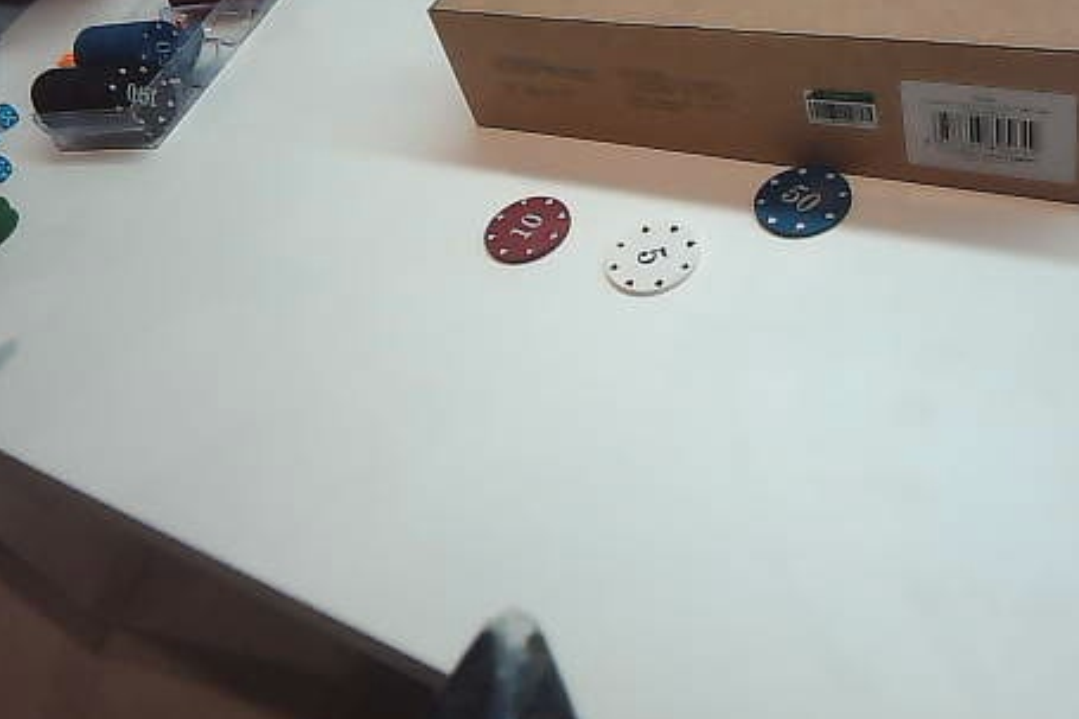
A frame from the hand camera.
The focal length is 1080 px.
If you trim the photo inward from its right edge, which gets cut off first, the red chip at 525,231 or the blue chip at 802,200?
The blue chip.
For a vector drawn from the blue chip at 802,200 to the red chip at 525,231 in image coordinates, does its horizontal component point left or right?
Left.
